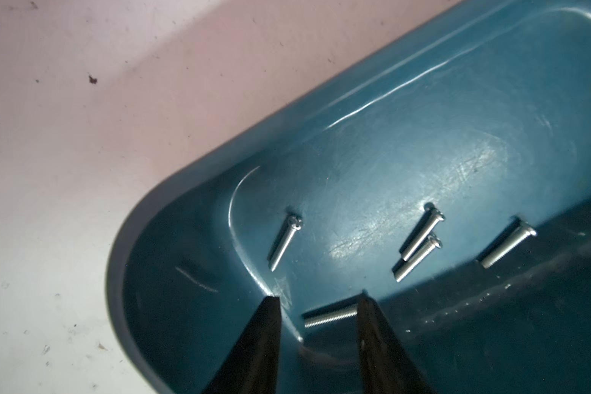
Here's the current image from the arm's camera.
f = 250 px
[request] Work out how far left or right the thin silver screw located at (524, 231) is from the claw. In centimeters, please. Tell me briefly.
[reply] From here, 12.1 cm to the right.
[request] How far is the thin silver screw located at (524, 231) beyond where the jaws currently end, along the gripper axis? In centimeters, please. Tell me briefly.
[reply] The thin silver screw located at (524, 231): 5.4 cm.
